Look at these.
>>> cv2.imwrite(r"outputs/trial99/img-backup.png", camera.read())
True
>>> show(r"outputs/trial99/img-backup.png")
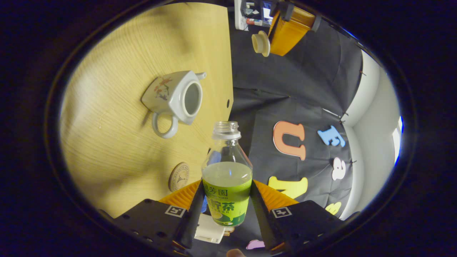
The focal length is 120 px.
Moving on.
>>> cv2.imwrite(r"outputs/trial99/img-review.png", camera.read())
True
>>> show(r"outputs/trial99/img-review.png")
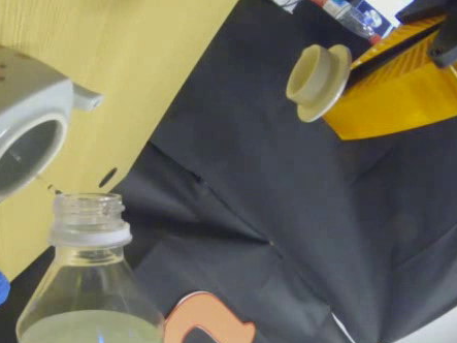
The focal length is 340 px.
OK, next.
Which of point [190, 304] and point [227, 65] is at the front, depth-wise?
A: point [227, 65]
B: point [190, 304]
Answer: B
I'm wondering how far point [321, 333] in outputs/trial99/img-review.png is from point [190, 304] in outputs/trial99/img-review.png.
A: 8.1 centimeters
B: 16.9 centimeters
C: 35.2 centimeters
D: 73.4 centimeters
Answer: D
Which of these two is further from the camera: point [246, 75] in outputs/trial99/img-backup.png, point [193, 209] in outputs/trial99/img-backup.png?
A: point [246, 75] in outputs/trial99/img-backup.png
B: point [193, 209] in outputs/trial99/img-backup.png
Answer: A
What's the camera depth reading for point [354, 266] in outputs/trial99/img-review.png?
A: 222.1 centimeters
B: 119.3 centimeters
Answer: B
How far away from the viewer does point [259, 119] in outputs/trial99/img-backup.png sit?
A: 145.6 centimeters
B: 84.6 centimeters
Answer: B
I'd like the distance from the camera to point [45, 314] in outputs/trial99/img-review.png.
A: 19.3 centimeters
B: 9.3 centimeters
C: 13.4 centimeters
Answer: B
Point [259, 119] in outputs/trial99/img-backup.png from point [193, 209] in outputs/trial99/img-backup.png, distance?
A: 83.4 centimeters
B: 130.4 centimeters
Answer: A
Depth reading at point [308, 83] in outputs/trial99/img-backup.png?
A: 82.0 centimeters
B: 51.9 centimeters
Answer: A
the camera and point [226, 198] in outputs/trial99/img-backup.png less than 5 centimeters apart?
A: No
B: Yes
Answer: A
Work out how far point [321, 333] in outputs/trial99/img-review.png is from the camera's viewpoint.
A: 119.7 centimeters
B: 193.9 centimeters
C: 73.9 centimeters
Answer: A
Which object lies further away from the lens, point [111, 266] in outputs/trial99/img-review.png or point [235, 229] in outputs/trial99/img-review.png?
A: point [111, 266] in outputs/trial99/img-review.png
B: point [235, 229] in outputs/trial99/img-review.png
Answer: B
